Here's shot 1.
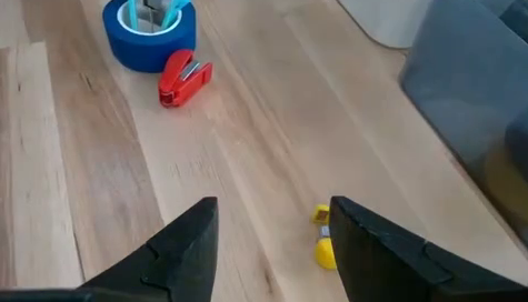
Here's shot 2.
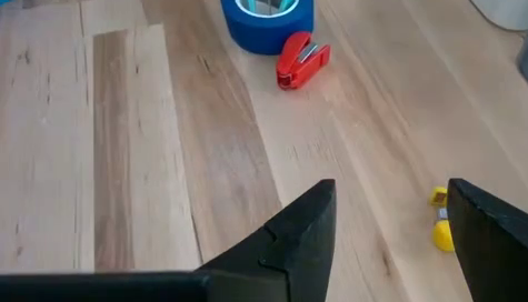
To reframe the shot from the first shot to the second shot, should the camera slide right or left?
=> left
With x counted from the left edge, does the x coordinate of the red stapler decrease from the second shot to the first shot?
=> yes
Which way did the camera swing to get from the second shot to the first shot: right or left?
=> right
